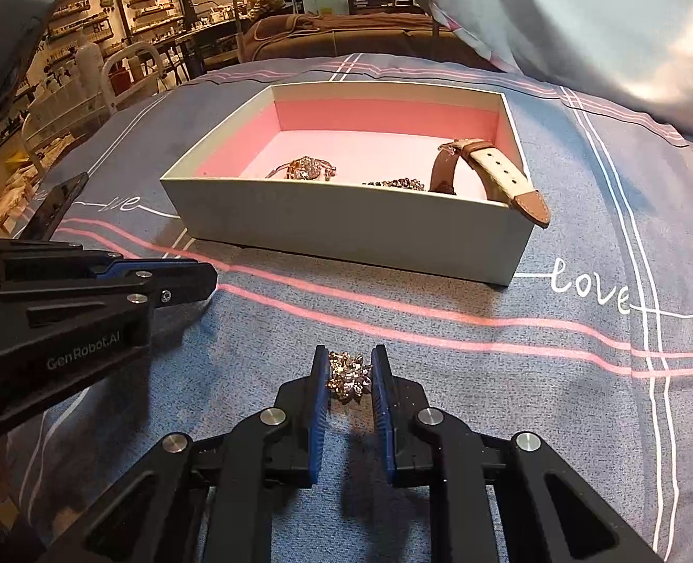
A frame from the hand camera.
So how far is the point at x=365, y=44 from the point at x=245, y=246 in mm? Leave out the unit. 1050
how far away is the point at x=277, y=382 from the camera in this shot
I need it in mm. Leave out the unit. 132
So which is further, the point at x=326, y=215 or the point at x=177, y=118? point at x=177, y=118
